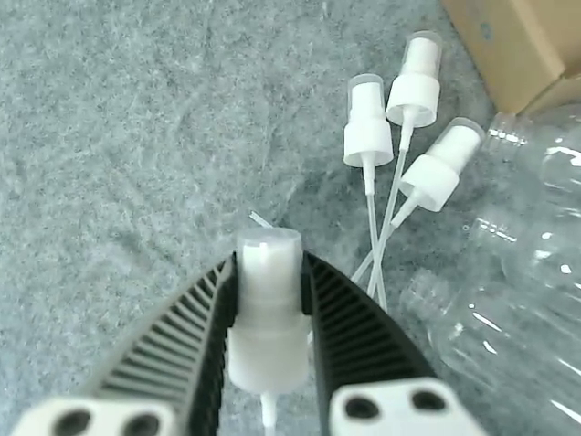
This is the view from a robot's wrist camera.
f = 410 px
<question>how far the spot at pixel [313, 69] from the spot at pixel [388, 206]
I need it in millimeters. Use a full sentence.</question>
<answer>The distance of the spot at pixel [313, 69] from the spot at pixel [388, 206] is about 81 mm.</answer>
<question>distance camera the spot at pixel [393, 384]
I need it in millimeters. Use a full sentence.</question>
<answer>The camera depth at the spot at pixel [393, 384] is 78 mm.</answer>
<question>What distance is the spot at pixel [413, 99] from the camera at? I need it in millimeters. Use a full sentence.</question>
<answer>The distance from the camera to the spot at pixel [413, 99] is 185 mm.</answer>
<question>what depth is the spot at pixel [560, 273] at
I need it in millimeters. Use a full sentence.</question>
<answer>In this image, the depth of the spot at pixel [560, 273] is roughly 179 mm.</answer>
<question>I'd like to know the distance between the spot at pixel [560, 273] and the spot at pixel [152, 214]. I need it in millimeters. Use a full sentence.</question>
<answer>Between the spot at pixel [560, 273] and the spot at pixel [152, 214], the distance is 198 mm.</answer>
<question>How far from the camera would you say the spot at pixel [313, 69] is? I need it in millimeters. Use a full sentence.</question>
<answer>From the viewpoint of this photo, the spot at pixel [313, 69] is 215 mm away.</answer>
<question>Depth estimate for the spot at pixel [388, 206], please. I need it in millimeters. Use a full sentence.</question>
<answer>Looking through the camera, the spot at pixel [388, 206] is about 200 mm away.</answer>
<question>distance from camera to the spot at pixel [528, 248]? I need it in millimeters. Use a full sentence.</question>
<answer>The spot at pixel [528, 248] sits 183 mm from the camera.</answer>
